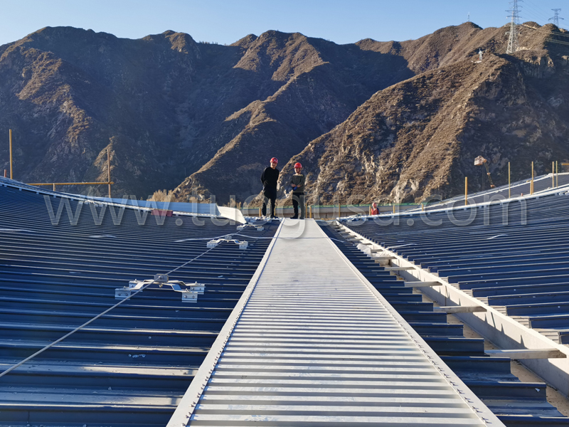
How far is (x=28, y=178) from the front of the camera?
63.4m

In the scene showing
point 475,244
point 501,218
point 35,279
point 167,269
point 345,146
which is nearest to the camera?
point 35,279

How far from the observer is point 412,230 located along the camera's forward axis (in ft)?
42.2

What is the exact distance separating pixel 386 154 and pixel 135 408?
5646 cm

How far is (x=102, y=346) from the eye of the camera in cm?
362

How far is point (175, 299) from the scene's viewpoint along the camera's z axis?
5.08 m

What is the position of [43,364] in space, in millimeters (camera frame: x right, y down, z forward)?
(-1712, 1067, 3252)

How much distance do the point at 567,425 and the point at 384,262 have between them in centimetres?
626

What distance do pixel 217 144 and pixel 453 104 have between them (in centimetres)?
3656

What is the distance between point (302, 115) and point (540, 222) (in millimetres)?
68864

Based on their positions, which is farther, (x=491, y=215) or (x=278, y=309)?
(x=491, y=215)

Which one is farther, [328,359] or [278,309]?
[278,309]

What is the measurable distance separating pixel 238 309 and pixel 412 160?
52.3 meters

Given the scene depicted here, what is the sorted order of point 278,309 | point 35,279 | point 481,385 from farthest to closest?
point 35,279, point 278,309, point 481,385

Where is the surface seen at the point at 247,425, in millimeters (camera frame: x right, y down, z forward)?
(-195, 1127, 2443)

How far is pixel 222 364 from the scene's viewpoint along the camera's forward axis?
317 centimetres

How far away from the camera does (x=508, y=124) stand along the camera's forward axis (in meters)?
53.7

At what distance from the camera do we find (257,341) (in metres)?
3.62

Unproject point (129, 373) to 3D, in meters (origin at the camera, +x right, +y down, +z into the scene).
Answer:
(-1.05, 1.09, 3.11)

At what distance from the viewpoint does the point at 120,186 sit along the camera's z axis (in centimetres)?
6284

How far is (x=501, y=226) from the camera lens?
1109 cm

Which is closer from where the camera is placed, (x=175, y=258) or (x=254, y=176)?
(x=175, y=258)

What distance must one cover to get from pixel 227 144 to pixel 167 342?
6929cm
